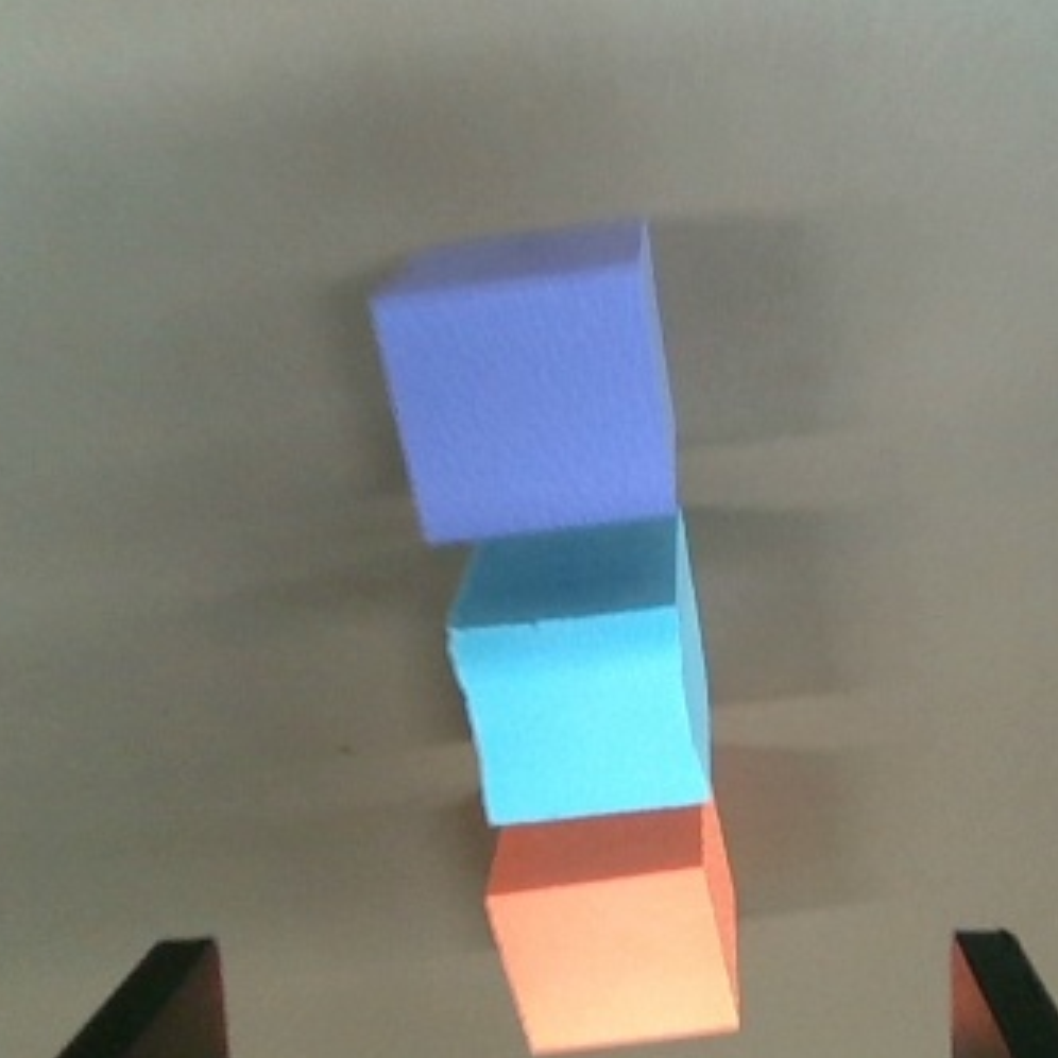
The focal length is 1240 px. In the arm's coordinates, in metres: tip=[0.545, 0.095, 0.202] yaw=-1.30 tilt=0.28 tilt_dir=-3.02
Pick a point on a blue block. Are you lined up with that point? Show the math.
Blue block: at (517, 339)
Spot straight below the gripper: (643, 520)
Offset right in the picture ≈ -0.028 m
Offset up in the picture ≈ 0.045 m
Picture right, in the arm's axes = (cos(yaw), sin(yaw)) = (cos(-1.30), sin(-1.30)) = (0.267, -0.964)
Picture up, in the arm's axes = (-sin(yaw), cos(yaw)) = (0.964, 0.267)
Move = offset right * picture right + offset up * picture up = -0.028 * (0.267, -0.964) + 0.045 * (0.964, 0.267) = (0.036, 0.039) m
Target = tip + move = (0.545, 0.095) + (0.036, 0.039) = (0.581, 0.134) m
Distance to move = sqrt(0.036^2 + 0.039^2) = 0.053 m
Lined up (within 0.02 m)? 0.053 >= 0.02, so no
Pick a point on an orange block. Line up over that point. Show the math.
Orange block: at (616, 932)
Spot straight below the gripper: (643, 520)
Offset right in the picture ≈ -0.012 m
Offset up in the picture ≈ -0.132 m
Picture right, in the arm's axes = (cos(yaw), sin(yaw)) = (cos(-1.30), sin(-1.30)) = (0.267, -0.964)
Picture up, in the arm's axes = (-sin(yaw), cos(yaw)) = (0.964, 0.267)
Move = offset right * picture right + offset up * picture up = -0.012 * (0.267, -0.964) + (-0.132) * (0.964, 0.267) = (-0.130, -0.024) m
Target = tip + move = (0.545, 0.095) + (-0.130, -0.024) = (0.415, 0.071) m
Distance to move = sqrt((-0.130)^2 + (-0.024)^2) = 0.132 m
Lined up already (within 0.02 m)? 0.132 >= 0.02, so no
